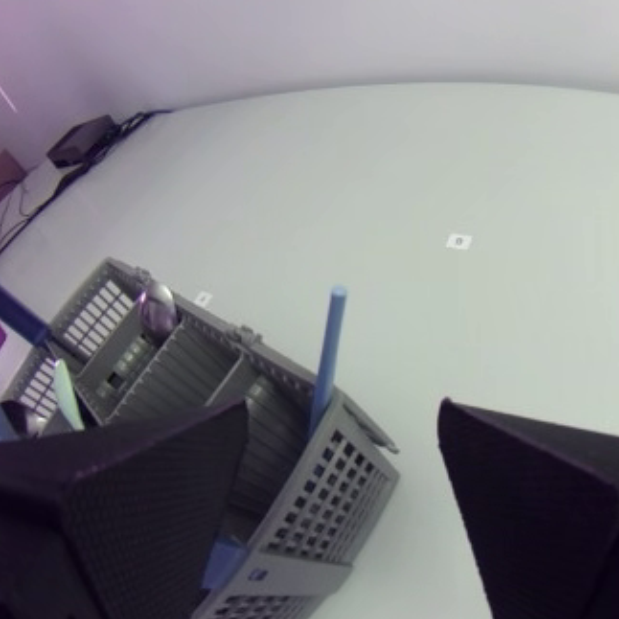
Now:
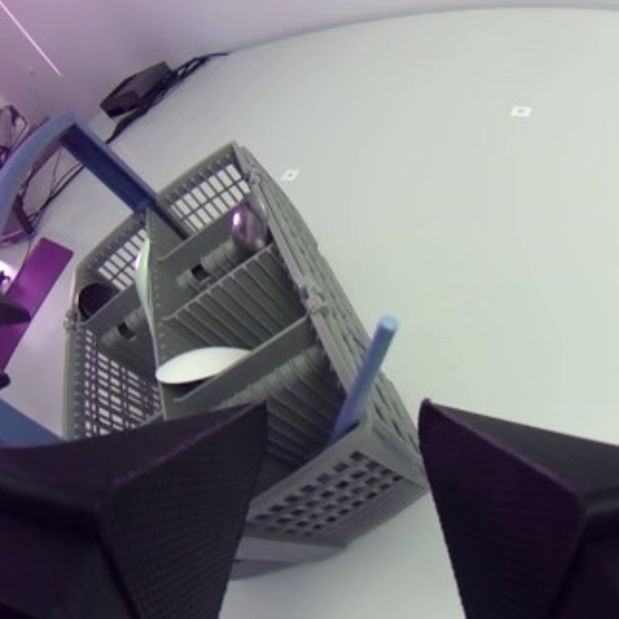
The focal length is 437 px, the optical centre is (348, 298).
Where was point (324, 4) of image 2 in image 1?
[269, 67]
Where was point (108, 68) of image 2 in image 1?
[60, 110]
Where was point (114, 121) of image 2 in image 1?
[59, 175]
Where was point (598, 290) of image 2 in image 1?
hidden
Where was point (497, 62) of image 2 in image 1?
[444, 163]
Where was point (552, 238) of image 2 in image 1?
hidden
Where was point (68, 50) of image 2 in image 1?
[22, 88]
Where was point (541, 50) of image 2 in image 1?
[497, 148]
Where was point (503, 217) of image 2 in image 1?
[423, 396]
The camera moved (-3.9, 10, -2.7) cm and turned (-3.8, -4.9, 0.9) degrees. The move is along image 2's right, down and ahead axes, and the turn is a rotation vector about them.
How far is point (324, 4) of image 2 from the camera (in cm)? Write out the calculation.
Same point in image 1: (269, 67)
Lens distortion: too large to triangulate
Depth by eye ≈ 63.0 cm
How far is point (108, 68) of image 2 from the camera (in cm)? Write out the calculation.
Same point in image 1: (60, 110)
Lens distortion: too large to triangulate
Depth by eye ≈ 108.7 cm
